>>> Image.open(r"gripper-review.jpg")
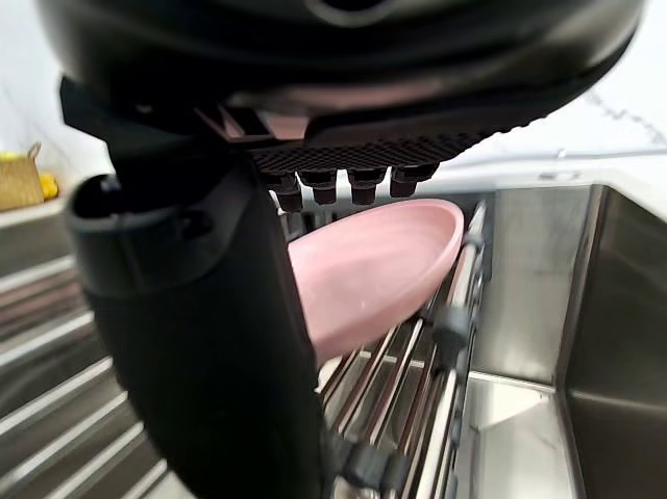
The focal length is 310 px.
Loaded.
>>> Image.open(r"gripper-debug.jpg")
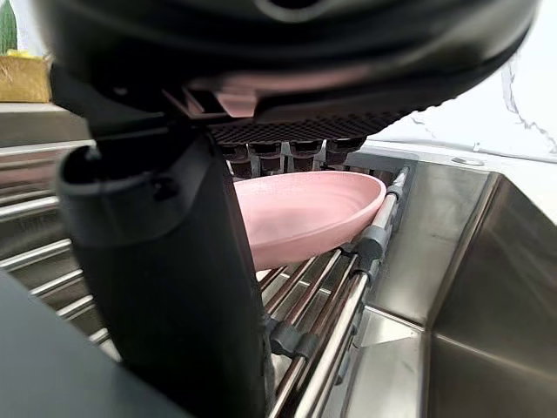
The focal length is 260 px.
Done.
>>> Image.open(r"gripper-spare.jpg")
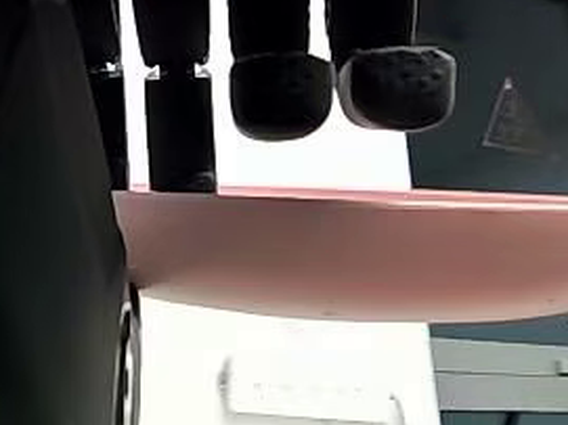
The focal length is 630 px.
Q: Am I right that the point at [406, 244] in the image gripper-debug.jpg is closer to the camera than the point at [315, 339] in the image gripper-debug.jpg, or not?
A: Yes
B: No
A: B: No
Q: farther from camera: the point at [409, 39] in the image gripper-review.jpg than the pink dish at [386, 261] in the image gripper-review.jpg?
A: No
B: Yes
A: A: No
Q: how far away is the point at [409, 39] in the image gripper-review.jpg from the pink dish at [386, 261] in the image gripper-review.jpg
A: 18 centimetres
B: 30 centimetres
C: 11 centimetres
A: A: 18 centimetres
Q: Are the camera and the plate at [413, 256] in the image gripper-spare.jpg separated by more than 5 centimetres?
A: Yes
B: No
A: A: Yes
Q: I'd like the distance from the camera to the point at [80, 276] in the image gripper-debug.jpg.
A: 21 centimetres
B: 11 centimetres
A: A: 21 centimetres
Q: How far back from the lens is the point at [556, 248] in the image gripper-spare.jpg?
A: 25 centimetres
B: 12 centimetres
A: B: 12 centimetres
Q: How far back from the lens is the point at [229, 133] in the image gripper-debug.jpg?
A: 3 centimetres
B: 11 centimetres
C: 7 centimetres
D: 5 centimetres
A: C: 7 centimetres
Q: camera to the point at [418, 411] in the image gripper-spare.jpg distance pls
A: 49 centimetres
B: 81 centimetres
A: B: 81 centimetres
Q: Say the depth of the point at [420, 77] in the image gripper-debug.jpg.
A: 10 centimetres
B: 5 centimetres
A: B: 5 centimetres
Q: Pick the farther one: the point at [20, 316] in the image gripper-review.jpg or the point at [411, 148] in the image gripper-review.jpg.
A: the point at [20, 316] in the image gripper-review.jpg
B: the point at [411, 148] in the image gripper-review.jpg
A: A: the point at [20, 316] in the image gripper-review.jpg
